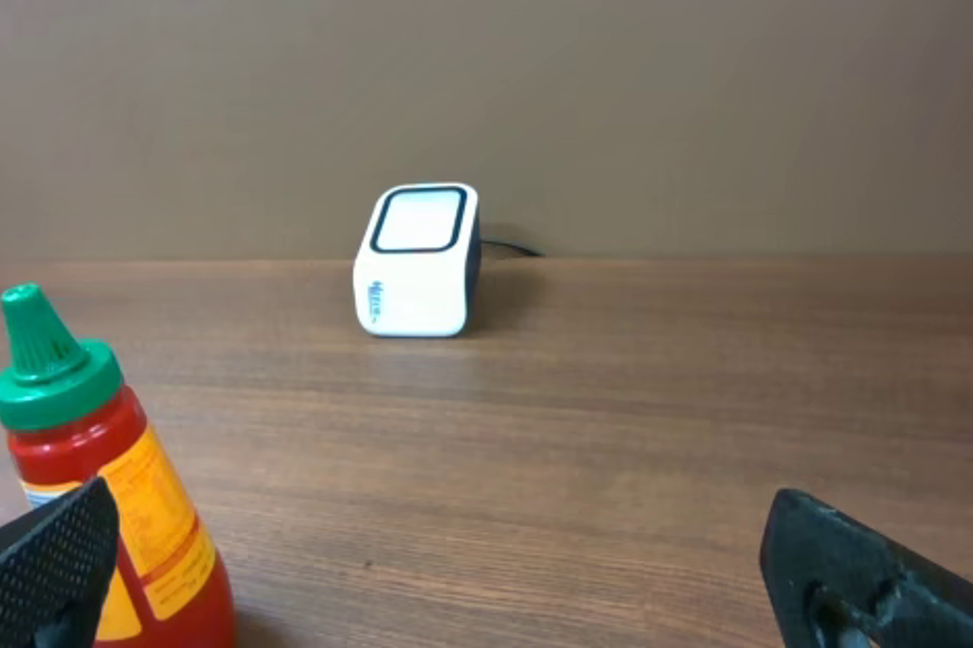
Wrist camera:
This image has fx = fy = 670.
Q1. Tell me how much farther the gripper must advance to line up with the white cube scanner at (420, 252). (Unit: m) Roughly is fine. Digits only.
A1. 0.40

Q2. How close are the fingertips to the bottle at (81, 434), distance-wise in m? Roughly is fine. Digits only.
A2. 0.17

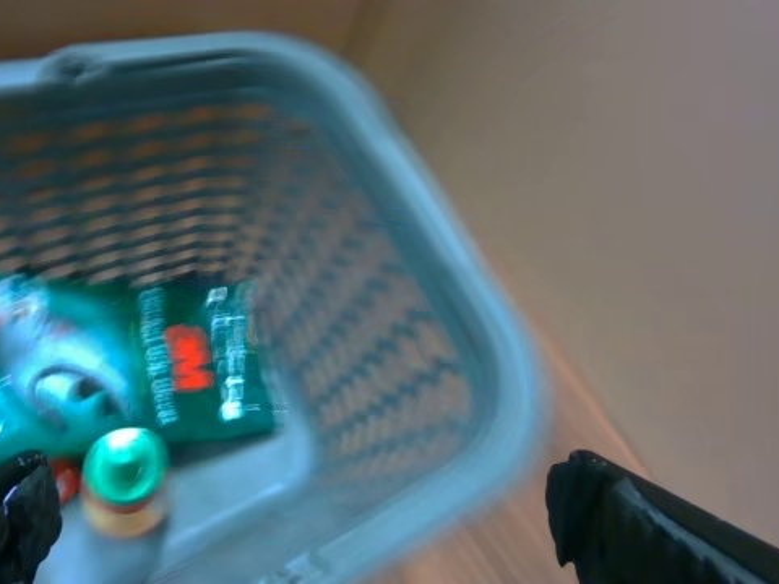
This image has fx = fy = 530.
Q3. Tell me how much farther the gripper must advance to line up with the green packet at (5, 364). (Unit: m) Roughly is fine. Digits only.
A3. 0.21

Q4. How close are the fingertips to the green-lidded jar at (127, 459), distance-wise in m? Roughly is fine. Digits only.
A4. 0.27

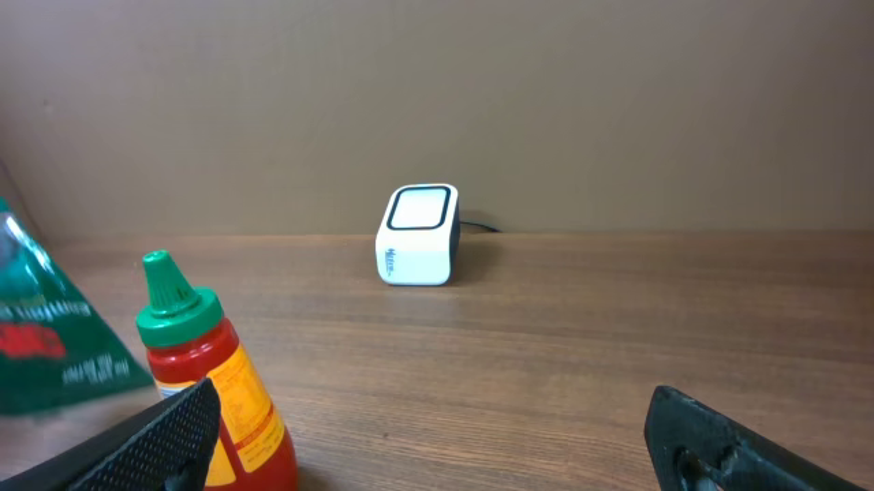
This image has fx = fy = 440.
Q5. Tell me how much farther the gripper must advance to line up with the white cube scanner at (419, 229). (Unit: m) Roughly is fine. Digits only.
A5. 0.40

Q6. How close are the fingertips to the green packet at (83, 374), distance-wise in m? Roughly is fine. Digits only.
A6. 0.34

